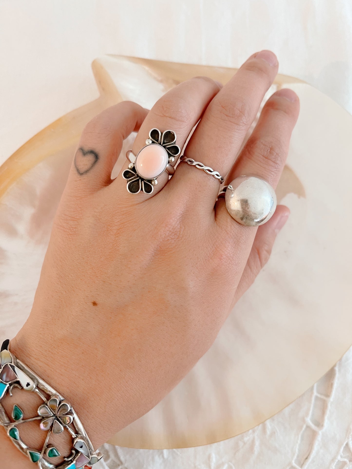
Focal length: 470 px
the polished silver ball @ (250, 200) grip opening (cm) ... 2
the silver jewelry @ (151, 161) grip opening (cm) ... 2
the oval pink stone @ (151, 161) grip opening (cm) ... 1
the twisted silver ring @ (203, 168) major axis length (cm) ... 2
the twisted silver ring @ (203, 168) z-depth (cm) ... 19
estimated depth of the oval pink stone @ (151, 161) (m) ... 0.18
